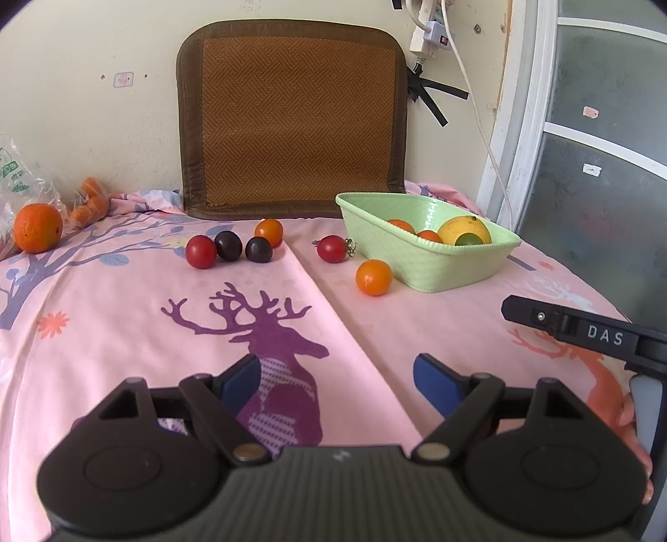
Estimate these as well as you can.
1. Less than 20 cm from the camera: is that where the red cherry tomato at 200,251 is?
No.
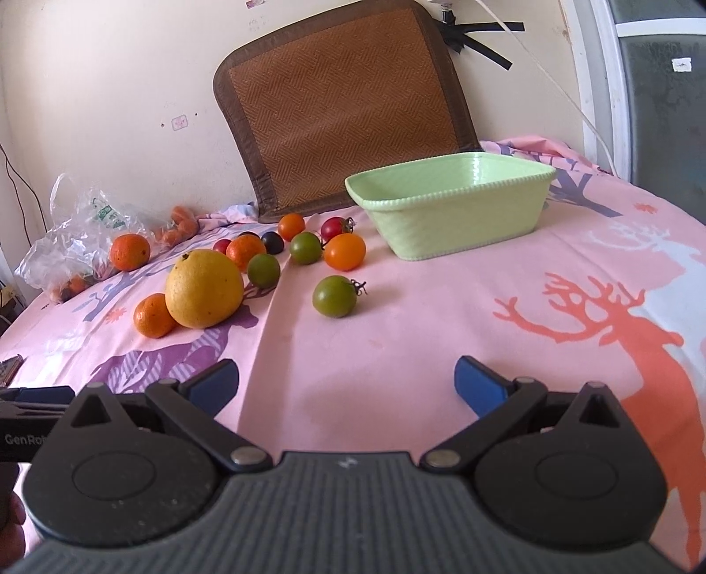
2. Less than 10 cm from the camera: is that where the basket at 449,217 is?
No.
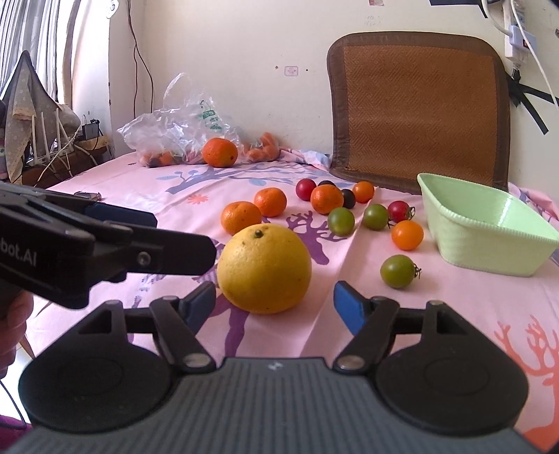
3. Less than 7 cm from the camera: is that where the large round yellow citrus fruit at 265,269 is?
No.
